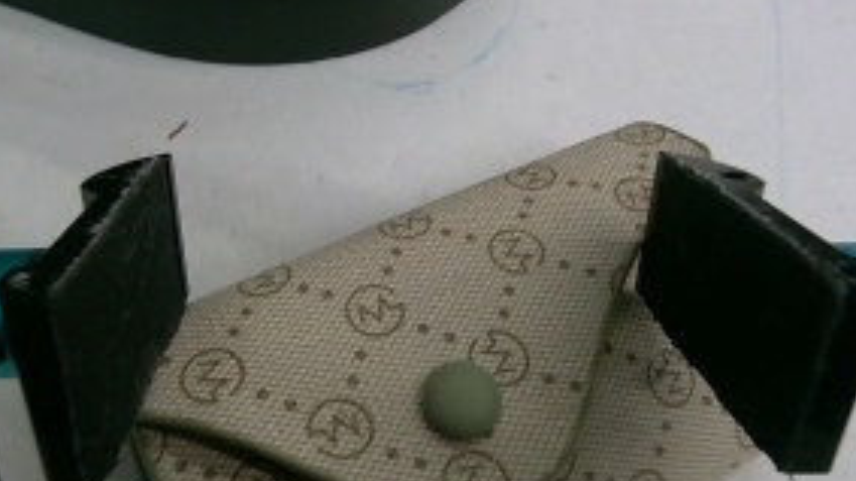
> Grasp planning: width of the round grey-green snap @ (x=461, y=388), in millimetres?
10 millimetres
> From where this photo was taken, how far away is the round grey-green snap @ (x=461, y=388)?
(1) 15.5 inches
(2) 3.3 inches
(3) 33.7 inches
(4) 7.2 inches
2
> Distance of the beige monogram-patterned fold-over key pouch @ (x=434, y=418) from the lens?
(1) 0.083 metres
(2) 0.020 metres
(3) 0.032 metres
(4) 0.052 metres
1
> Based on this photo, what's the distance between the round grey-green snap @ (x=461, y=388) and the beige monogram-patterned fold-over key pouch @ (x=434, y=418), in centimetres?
0.5 centimetres
